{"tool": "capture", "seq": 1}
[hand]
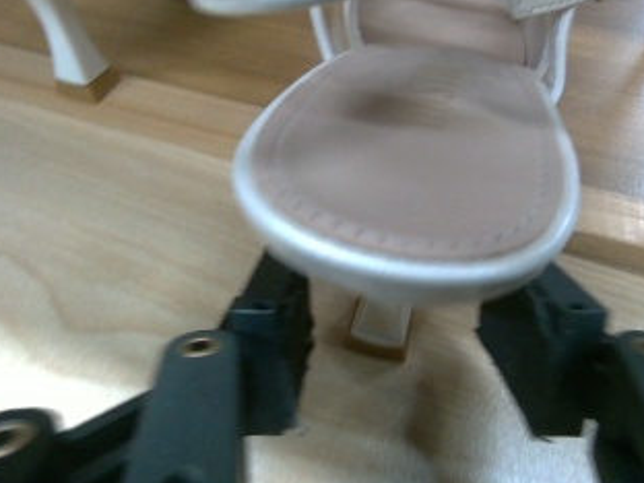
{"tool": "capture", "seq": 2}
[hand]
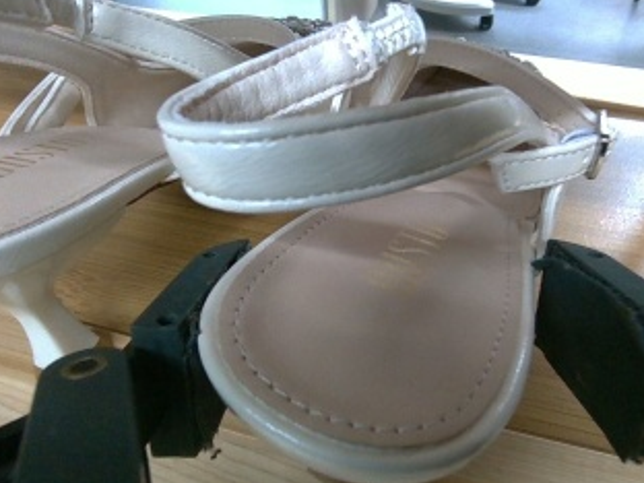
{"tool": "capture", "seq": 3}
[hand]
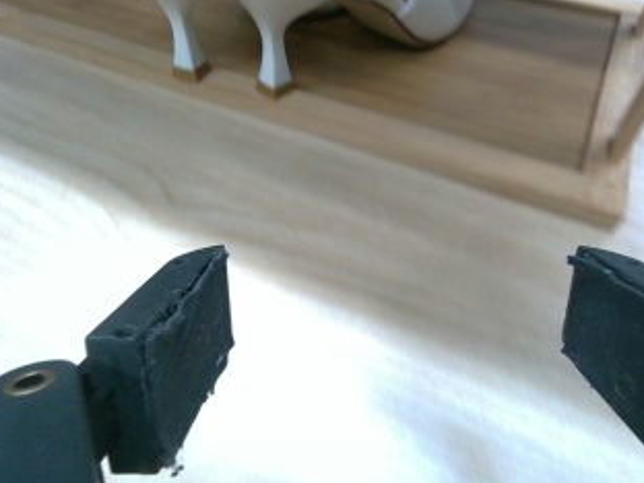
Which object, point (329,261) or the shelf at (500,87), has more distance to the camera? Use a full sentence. For point (329,261) versus the shelf at (500,87), the deeper object is the shelf at (500,87).
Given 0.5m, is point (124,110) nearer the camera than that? Yes.
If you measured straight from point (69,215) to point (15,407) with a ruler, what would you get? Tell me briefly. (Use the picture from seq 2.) Measured in 3D, the distance from point (69,215) to point (15,407) is 0.086m.
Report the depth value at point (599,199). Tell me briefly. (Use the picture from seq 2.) The distance between the lens and point (599,199) is 0.183m.
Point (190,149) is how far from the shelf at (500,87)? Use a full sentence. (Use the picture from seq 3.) The distance separating the shelf at (500,87) and point (190,149) is roughly 0.171m.
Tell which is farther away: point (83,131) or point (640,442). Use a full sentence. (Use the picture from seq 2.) Of point (83,131) and point (640,442), the one sitting further away is point (83,131).
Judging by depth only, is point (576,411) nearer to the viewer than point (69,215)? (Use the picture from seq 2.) No.
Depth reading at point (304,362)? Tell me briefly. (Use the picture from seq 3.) The camera's distance to point (304,362) comes out to 0.152m.
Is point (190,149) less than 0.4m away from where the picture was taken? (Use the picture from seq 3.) Yes.
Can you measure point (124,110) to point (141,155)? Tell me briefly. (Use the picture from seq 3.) The straight-line distance between point (124,110) and point (141,155) is 0.044m.
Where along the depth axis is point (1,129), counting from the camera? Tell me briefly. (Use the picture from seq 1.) Point (1,129) lies at roughly 0.176m from the camera.
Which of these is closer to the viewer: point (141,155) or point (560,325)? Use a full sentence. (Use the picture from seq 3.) Of point (141,155) and point (560,325), the camera is closer to point (560,325).
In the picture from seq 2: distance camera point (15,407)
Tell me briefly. The picture puts point (15,407) at a depth of 0.145m.
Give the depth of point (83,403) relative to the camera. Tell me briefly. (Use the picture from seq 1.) The distance from the camera to point (83,403) is 0.110m.
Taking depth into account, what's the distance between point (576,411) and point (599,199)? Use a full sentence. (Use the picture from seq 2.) A straight line from point (576,411) to point (599,199) would be 0.100m long.
